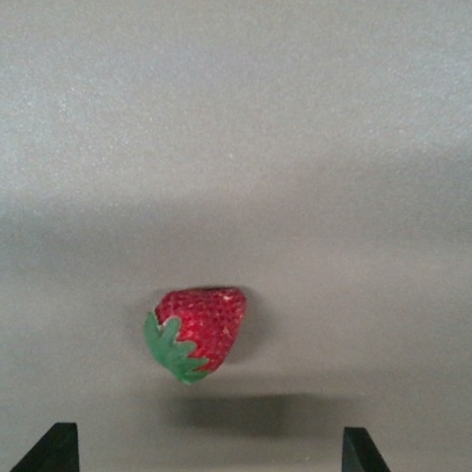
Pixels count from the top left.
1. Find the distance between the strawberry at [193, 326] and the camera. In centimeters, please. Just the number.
14.8
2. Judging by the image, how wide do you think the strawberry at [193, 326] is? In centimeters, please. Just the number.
2.9
